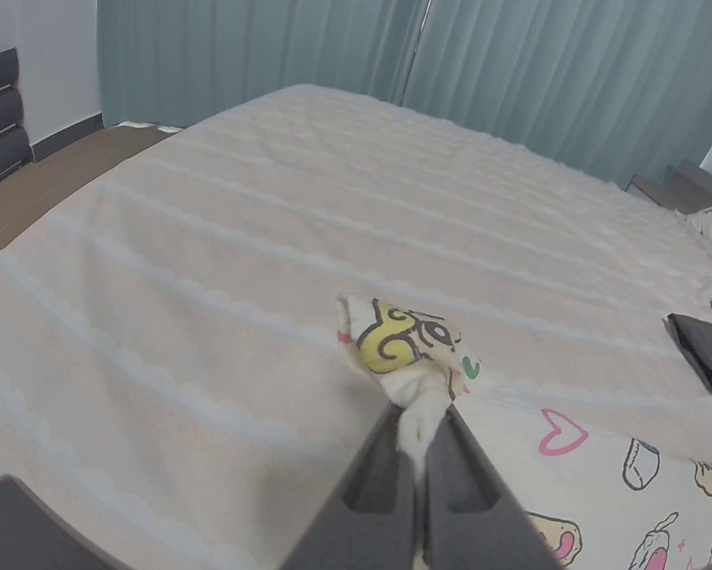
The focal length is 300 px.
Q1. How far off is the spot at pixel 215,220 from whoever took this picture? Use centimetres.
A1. ~30.8 cm

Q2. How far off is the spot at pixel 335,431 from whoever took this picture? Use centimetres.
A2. ~18.4 cm

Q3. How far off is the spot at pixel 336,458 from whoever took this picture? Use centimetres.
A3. ~17.1 cm

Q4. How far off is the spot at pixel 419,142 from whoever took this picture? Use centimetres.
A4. ~61.4 cm

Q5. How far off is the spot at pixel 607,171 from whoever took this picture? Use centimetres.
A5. ~105.2 cm

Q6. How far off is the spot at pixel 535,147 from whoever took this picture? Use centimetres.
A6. ~105.6 cm

